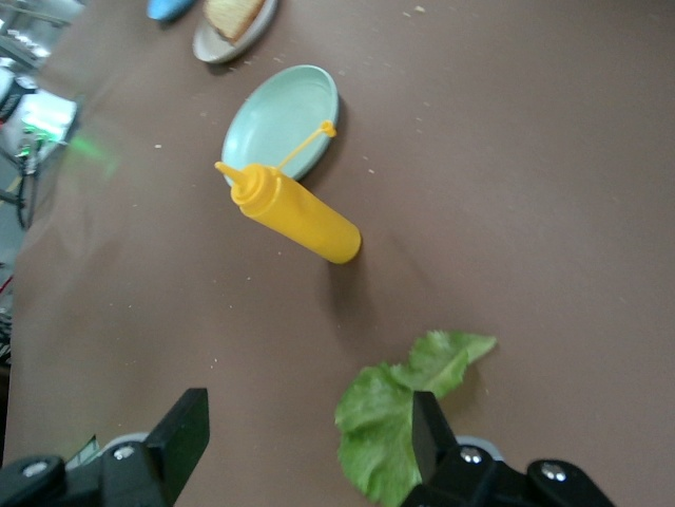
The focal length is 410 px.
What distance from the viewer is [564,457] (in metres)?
0.282

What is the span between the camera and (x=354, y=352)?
400 millimetres

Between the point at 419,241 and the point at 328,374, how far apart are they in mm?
160

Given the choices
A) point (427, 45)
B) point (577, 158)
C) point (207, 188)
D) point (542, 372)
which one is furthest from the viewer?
point (207, 188)

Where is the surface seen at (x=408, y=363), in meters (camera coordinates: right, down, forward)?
(0.060, 0.096, 0.361)

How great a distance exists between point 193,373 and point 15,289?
0.703 m

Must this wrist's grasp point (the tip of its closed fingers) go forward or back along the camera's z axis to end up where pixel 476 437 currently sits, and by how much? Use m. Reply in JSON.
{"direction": "forward", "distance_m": 0.153}

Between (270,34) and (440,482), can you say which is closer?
(440,482)

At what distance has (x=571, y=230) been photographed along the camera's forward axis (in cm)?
32.9

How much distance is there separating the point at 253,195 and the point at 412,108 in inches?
9.29

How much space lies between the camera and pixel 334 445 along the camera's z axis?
1.242 feet

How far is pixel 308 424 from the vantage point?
40.2 cm

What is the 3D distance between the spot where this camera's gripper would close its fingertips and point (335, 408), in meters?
0.243

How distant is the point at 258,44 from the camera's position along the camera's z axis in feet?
2.293

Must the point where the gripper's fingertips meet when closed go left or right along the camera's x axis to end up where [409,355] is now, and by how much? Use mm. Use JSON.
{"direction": "right", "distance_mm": 72}

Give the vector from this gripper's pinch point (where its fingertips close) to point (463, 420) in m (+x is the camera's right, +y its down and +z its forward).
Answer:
(0.110, 0.073, 0.162)

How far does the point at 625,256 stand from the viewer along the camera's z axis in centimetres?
30.2

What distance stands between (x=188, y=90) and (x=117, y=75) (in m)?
0.401

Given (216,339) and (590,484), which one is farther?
(216,339)

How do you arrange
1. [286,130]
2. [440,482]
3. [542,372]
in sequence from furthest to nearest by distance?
1. [286,130]
2. [542,372]
3. [440,482]

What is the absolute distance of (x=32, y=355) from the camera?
775 mm

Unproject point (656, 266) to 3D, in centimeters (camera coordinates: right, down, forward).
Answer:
(22.7, 0.8, 29.0)

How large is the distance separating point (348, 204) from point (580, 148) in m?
0.233

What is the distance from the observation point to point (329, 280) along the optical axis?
17.57 inches

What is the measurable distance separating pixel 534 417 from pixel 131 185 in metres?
0.776

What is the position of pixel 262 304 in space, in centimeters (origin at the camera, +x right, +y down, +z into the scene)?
(-9.4, 5.9, 48.9)

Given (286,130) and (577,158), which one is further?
(286,130)
